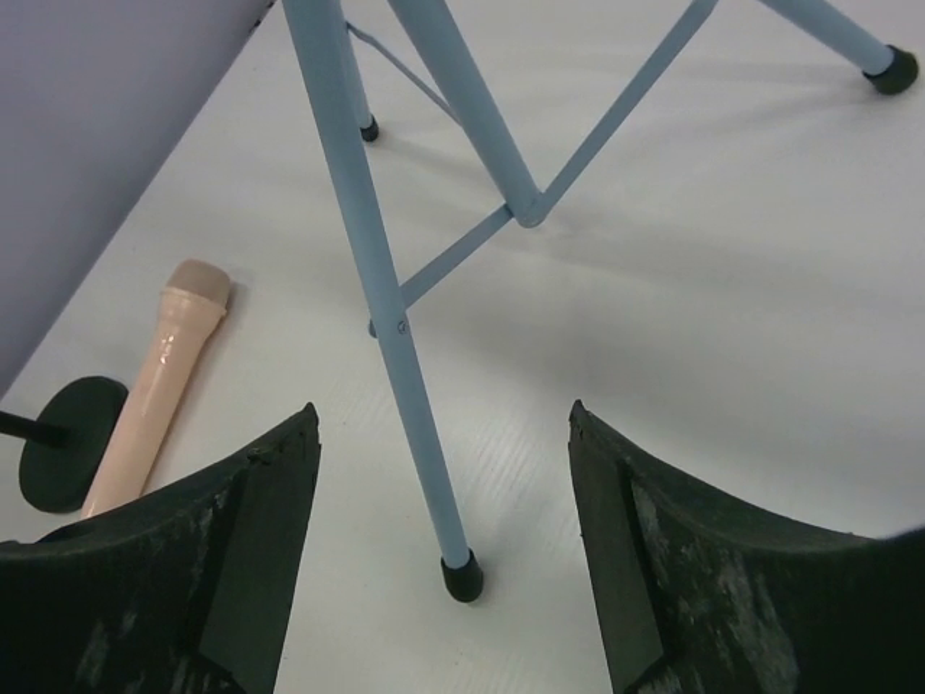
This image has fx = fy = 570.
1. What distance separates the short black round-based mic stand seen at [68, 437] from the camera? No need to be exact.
45 centimeters.
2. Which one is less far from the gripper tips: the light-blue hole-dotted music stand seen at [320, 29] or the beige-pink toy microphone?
The light-blue hole-dotted music stand.
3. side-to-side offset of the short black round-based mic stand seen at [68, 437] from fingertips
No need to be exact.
Left: 31 centimeters.
